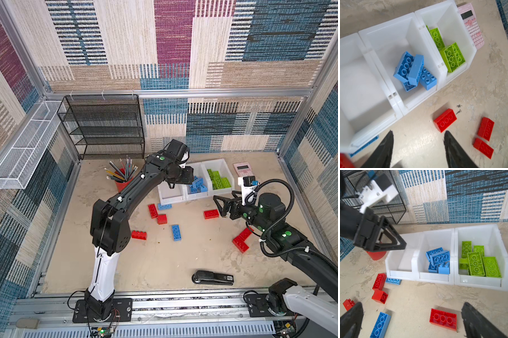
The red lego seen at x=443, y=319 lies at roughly 26 centimetres from the camera.
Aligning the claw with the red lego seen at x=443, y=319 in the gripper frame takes 8 centimetres to the right and 17 centimetres down.
